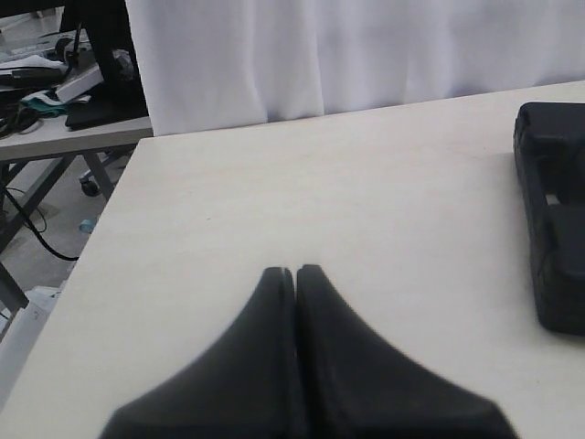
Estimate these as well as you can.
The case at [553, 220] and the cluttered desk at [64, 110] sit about 0.844m from each other.
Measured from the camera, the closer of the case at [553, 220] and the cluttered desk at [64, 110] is the case.
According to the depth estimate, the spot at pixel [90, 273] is 0.438m from the camera.
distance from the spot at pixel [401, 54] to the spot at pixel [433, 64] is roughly 0.050m
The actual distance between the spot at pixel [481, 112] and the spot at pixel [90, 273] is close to 0.528m.
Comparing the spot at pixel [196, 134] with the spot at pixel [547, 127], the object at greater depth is the spot at pixel [196, 134].
